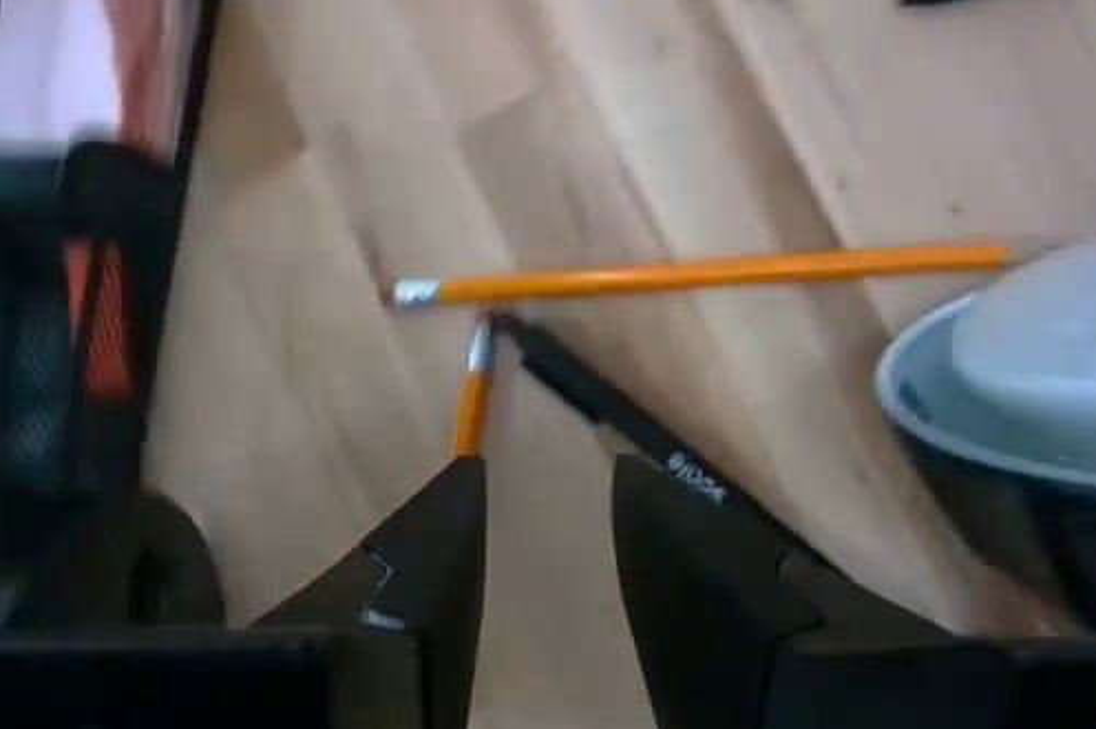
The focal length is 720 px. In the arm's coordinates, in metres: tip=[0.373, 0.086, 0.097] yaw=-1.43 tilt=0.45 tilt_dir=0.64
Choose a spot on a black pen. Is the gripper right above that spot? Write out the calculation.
Black pen: pixel (593, 396)
Where the gripper would land: (615, 445)
Offset right in the image ~ -0.006 m
Offset up in the image ~ 0.015 m
Image right, in the arm's axes = (cos(yaw), sin(yaw)) = (cos(-1.43), sin(-1.43)) = (0.140, -0.990)
Image up, in the arm's axes = (-sin(yaw), cos(yaw)) = (0.990, 0.140)
Move = offset right * image right + offset up * image up = -0.006 * (0.140, -0.990) + 0.015 * (0.990, 0.140) = (0.014, 0.008) m
Goal = tip + move = (0.373, 0.086) + (0.014, 0.008) = (0.387, 0.094) m
Distance to move = sqrt(0.014**2 + 0.008**2) = 0.016 m
Lined up (within 0.02 m)? 0.016 < 0.02, so yes
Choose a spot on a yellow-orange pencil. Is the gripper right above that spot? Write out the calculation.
Yellow-orange pencil: pixel (849, 263)
Where the gripper would land: (615, 445)
Offset right in the image ~ 0.067 m
Offset up in the image ~ 0.052 m
Image right, in the arm's axes = (cos(yaw), sin(yaw)) = (cos(-1.43), sin(-1.43)) = (0.140, -0.990)
Image up, in the arm's axes = (-sin(yaw), cos(yaw)) = (0.990, 0.140)
Move = offset right * image right + offset up * image up = 0.067 * (0.140, -0.990) + 0.052 * (0.990, 0.140) = (0.061, -0.059) m
Goal = tip + move = (0.373, 0.086) + (0.061, -0.059) = (0.434, 0.027) m
Distance to move = sqrt(0.061**2 + (-0.059)**2) = 0.085 m
Lined up (within 0.02 m)? 0.085 >= 0.02, so no
